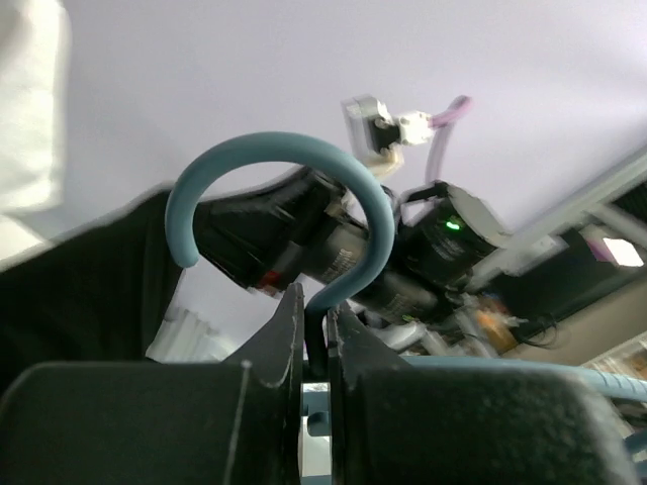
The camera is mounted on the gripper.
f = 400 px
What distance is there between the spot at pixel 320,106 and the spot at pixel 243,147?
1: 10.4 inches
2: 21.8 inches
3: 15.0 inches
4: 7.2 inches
2: 21.8 inches
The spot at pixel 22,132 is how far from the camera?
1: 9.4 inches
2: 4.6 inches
1: 9.4 inches
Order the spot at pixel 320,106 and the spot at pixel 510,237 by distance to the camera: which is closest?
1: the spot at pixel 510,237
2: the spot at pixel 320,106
1: the spot at pixel 510,237
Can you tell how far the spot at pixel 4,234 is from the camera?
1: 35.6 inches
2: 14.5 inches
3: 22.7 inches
3: 22.7 inches
